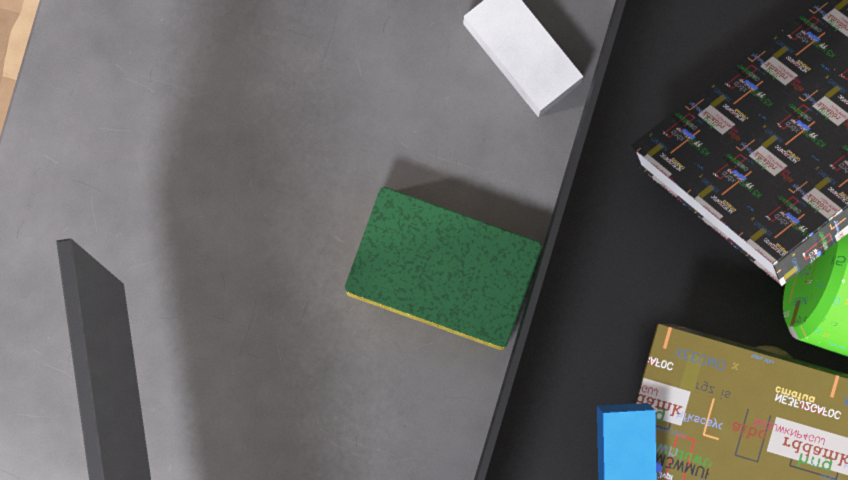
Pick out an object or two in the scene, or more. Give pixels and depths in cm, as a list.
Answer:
- sponge (442, 268): 216.8 cm

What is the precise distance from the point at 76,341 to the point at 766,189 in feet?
1.69

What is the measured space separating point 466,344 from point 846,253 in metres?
0.28

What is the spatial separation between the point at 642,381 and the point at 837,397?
12.4 centimetres

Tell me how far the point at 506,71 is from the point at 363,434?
0.843ft

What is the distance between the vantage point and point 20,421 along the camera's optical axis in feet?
7.21

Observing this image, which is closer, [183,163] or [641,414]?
[641,414]

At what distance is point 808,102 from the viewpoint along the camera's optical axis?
211.4 cm

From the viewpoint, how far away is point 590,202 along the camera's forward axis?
2209 millimetres

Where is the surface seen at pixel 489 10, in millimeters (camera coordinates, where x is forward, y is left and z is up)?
(2189, -43, 151)

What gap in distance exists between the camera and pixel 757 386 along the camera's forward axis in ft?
6.88

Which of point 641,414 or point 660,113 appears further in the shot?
point 660,113

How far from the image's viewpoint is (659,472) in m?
2.11

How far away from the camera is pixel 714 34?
7.282 feet

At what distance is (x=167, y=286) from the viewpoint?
7.241 ft

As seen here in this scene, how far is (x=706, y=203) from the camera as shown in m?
2.09

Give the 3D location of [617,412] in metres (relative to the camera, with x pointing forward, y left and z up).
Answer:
(2.074, -0.120, -0.107)
